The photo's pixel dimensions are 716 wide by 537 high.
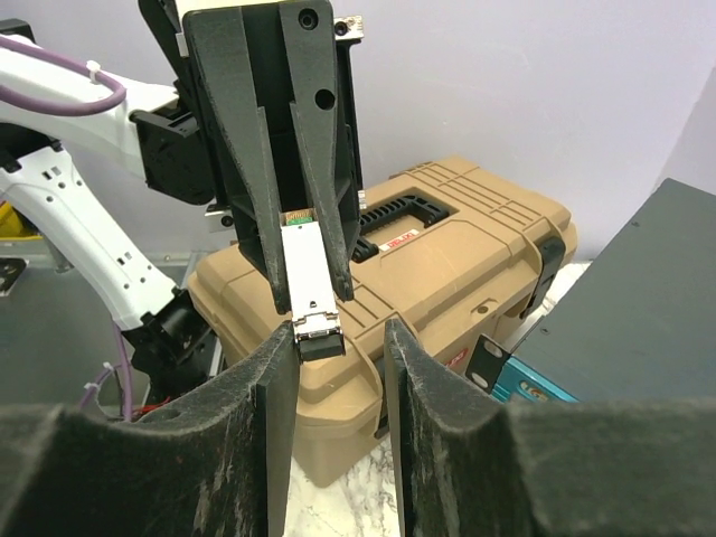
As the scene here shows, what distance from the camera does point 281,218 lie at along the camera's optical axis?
0.155 m

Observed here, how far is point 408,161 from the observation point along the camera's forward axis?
718 millimetres

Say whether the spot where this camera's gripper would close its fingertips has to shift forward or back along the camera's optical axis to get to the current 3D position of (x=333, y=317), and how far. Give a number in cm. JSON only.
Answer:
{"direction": "back", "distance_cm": 2.2}

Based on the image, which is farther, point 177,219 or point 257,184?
point 177,219

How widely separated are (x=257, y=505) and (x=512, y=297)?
443 mm

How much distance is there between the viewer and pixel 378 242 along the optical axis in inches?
19.76

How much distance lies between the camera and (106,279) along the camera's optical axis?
17.77 inches

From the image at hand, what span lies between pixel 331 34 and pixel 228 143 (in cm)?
6.1

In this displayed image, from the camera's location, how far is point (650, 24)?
0.617 m

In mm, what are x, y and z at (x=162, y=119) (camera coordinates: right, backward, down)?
(-134, -295, -103)

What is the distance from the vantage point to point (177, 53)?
267mm

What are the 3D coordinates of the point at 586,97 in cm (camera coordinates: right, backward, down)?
(35.2, -67.7, -27.1)

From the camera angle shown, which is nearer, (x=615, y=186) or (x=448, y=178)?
(x=448, y=178)

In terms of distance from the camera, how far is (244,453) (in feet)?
0.249

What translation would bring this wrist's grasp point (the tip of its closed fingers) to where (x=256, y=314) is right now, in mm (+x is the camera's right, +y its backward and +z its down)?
(-89, -251, 20)

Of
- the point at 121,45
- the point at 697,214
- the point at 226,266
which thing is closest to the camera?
the point at 697,214

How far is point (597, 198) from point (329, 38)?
76.9cm

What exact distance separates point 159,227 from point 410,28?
1.710ft

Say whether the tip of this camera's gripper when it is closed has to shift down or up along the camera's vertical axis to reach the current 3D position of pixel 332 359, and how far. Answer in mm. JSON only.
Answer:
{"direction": "down", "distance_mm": 53}

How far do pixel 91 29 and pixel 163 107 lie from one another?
14.99 inches

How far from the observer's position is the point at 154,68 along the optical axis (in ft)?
1.942

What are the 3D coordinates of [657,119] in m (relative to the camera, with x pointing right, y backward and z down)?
(0.485, -0.710, -0.250)

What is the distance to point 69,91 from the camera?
1.046ft

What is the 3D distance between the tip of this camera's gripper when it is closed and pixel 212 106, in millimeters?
100

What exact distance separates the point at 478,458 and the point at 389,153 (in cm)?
69.6

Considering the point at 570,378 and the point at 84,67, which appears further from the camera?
the point at 84,67

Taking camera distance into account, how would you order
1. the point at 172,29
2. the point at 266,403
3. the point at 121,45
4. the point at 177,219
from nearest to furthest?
the point at 266,403, the point at 172,29, the point at 121,45, the point at 177,219
